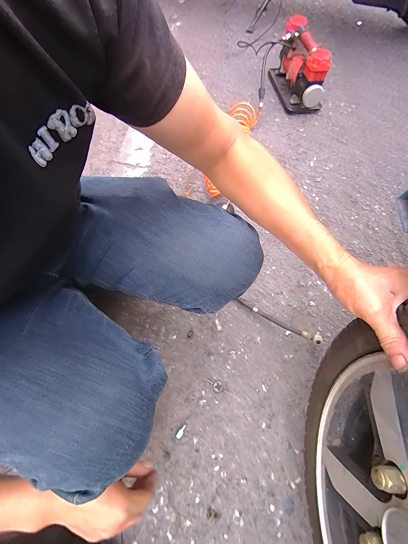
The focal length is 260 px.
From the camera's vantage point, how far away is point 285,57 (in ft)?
3.231

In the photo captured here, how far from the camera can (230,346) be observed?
0.597m

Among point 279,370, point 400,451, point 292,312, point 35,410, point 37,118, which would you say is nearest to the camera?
point 37,118

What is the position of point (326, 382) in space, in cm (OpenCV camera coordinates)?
(17.7, 16.0, 37.9)

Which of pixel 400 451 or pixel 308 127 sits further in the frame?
pixel 308 127

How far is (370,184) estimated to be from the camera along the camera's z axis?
2.696 ft

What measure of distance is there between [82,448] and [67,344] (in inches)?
3.63

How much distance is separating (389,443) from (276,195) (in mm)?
294

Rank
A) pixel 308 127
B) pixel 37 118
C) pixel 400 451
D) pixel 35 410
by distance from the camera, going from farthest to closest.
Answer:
1. pixel 308 127
2. pixel 400 451
3. pixel 35 410
4. pixel 37 118

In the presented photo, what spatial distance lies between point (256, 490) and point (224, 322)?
1.041ft

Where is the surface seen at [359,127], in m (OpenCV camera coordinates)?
(0.562, -0.520, 0.944)

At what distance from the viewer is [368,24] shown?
1.237 meters

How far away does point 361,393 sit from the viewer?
0.340 metres

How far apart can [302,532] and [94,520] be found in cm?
37.1

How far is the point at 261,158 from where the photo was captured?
336 millimetres

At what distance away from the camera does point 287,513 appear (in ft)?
1.524

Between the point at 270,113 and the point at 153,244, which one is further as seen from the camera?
the point at 270,113

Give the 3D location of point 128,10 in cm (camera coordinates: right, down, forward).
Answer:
(-5.3, -18.4, 18.5)

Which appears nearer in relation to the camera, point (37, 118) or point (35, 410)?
point (37, 118)

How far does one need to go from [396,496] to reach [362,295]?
193mm

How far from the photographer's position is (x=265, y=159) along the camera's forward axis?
1.104ft

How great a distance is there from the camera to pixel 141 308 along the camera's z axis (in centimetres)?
65.0

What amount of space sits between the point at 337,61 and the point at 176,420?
4.766 ft
